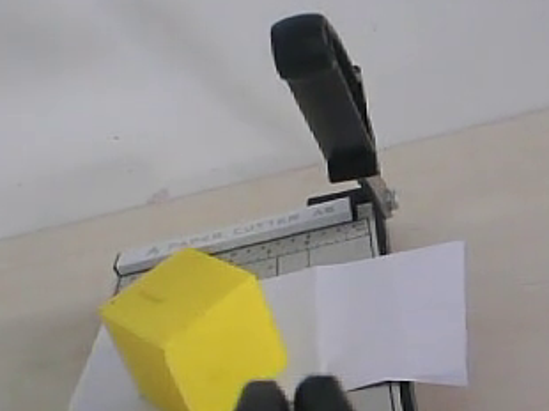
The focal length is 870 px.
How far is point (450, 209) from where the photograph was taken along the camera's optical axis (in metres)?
0.594

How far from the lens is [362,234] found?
1.755 feet

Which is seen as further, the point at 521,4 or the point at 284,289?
the point at 521,4

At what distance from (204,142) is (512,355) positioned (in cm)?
32.5

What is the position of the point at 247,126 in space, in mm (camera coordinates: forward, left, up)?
(689, 22, 62)

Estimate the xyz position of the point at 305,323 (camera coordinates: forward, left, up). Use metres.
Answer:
(0.480, -0.017, -0.065)

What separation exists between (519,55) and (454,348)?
0.974 feet

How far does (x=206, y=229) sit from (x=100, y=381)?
206 millimetres

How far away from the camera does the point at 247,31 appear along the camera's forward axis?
644 mm

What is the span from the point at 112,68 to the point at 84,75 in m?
0.024

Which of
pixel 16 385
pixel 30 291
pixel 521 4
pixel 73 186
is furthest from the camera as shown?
pixel 73 186

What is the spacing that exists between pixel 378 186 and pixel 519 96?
6.58 inches

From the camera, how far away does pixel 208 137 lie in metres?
0.696

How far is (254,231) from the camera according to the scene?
564 mm

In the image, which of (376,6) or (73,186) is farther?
(73,186)

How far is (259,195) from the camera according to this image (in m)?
0.690

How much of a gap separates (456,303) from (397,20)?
25.8 cm

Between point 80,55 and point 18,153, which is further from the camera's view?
point 18,153

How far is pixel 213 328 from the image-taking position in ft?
1.361

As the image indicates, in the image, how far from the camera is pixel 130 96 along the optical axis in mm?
679

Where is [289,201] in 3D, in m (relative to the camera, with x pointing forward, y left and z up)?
(0.671, -0.012, 0.003)

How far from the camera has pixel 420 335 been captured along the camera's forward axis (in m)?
0.442

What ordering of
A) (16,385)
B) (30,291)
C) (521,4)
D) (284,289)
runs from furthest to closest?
(30,291) > (521,4) > (16,385) > (284,289)
